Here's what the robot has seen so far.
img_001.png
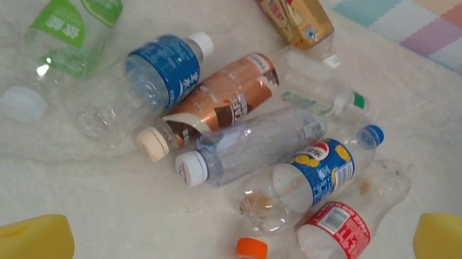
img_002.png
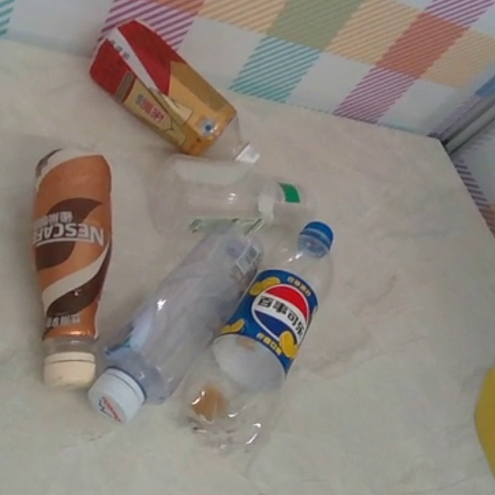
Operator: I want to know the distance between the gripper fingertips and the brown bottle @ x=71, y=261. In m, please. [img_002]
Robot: ~0.275m
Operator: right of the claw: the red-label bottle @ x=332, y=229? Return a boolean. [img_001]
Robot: true
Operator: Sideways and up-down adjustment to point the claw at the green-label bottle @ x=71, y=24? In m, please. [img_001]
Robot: left 0.146m; up 0.005m
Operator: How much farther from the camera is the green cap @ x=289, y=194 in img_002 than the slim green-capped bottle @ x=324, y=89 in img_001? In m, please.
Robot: 0.071m
